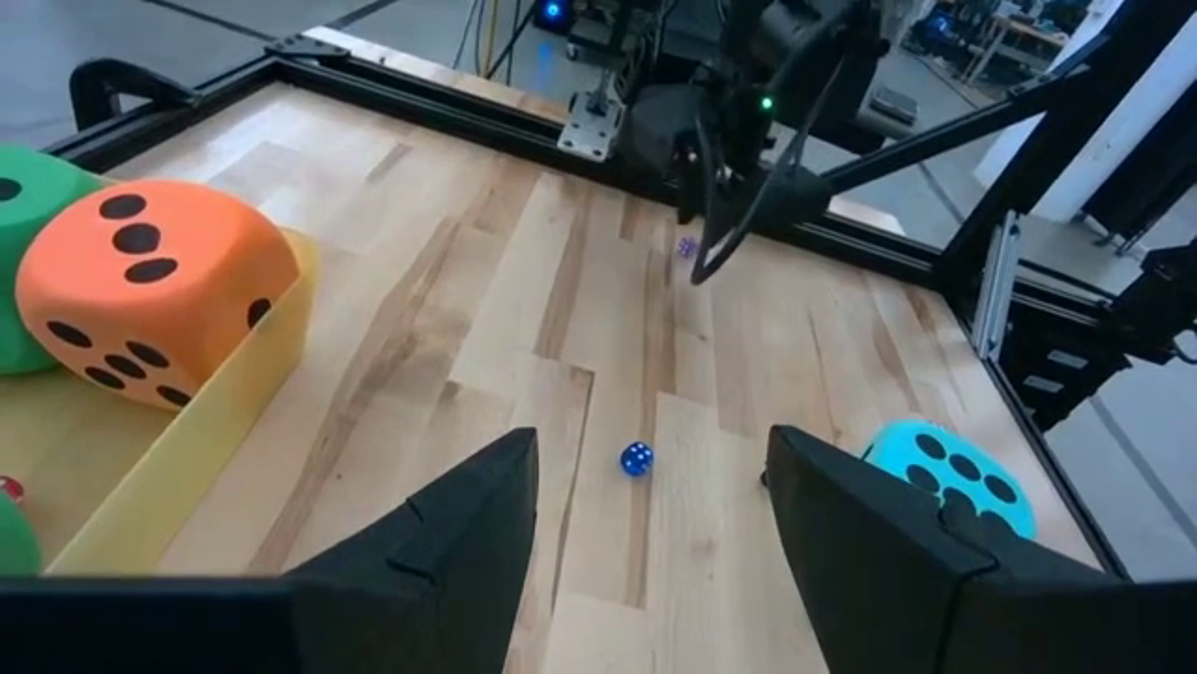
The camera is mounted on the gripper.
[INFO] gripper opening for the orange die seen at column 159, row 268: 92 millimeters
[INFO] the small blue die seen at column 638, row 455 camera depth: 346 millimeters
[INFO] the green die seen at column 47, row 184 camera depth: 272 millimeters
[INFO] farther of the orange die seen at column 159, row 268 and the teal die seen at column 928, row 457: The teal die
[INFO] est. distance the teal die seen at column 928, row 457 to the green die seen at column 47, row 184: 438 millimeters
